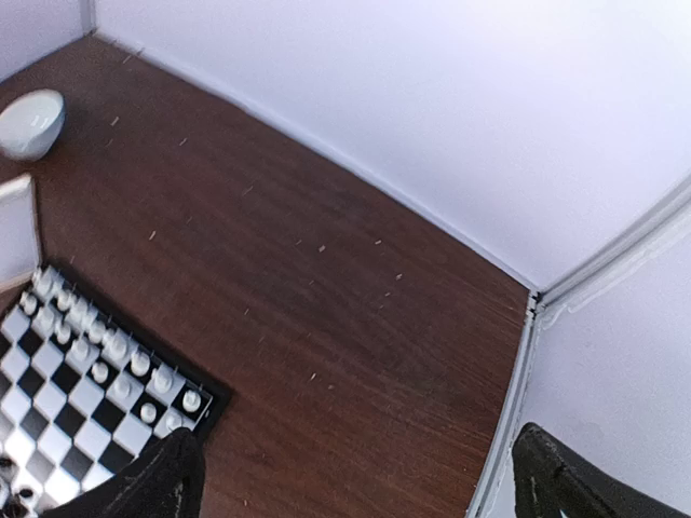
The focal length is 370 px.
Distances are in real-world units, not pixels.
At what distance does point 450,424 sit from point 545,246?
32.7cm

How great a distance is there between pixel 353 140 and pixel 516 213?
288mm

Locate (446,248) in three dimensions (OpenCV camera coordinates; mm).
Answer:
(150, -12, 564)

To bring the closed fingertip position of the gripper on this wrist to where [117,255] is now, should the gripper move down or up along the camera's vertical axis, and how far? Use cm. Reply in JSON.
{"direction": "up", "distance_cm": 5.6}

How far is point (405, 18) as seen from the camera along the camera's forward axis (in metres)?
0.410

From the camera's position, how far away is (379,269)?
0.503 meters

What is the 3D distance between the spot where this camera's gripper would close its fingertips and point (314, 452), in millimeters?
304

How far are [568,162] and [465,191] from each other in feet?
0.559

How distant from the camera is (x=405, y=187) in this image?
600 millimetres

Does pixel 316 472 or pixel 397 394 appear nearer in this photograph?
pixel 316 472

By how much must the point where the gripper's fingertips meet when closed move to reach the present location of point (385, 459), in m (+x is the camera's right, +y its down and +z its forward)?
(0.037, 0.173, 0.275)

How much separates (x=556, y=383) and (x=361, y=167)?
18.13 inches

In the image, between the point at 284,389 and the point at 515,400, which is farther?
the point at 515,400

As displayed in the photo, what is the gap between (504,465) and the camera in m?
0.396

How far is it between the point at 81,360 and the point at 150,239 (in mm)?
179

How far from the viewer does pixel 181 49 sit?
601 millimetres

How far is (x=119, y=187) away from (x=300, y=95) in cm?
32.4

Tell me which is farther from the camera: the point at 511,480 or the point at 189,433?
the point at 511,480

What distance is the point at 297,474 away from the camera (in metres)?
0.333

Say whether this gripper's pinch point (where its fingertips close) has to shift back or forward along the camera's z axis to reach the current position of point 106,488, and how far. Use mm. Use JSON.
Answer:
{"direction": "back", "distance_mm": 36}

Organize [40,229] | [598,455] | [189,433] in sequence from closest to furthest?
1. [189,433]
2. [598,455]
3. [40,229]

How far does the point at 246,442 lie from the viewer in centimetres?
33.5

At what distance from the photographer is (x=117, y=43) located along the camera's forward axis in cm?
61.3

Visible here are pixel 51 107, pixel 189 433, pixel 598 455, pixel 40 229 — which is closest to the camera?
pixel 189 433

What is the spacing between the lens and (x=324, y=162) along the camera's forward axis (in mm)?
583

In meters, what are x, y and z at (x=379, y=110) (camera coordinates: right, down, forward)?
(0.043, -0.221, 0.527)

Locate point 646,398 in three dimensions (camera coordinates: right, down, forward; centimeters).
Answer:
(31.9, 15.4, 28.6)
